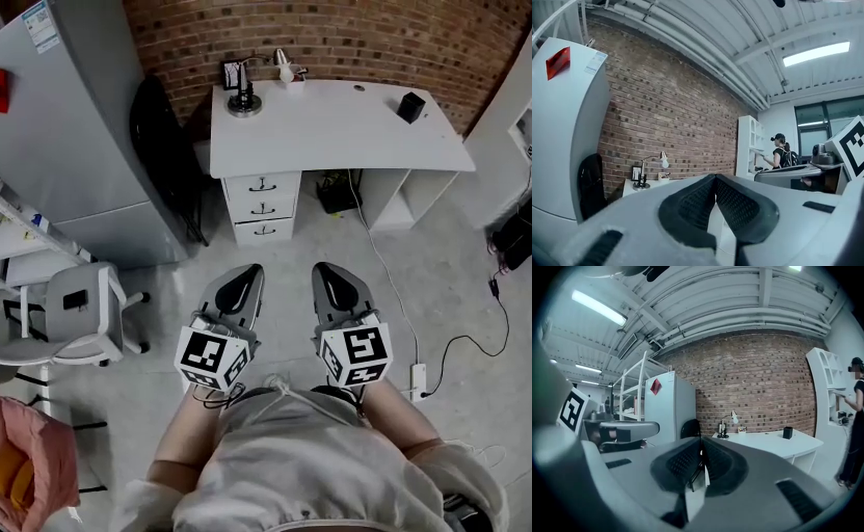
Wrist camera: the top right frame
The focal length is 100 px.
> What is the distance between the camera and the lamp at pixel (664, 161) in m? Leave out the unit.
0.76
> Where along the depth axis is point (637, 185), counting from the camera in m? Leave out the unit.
0.75
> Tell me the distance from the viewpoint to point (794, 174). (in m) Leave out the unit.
0.09
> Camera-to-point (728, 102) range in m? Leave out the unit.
1.92
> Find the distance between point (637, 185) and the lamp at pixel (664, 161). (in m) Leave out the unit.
0.33
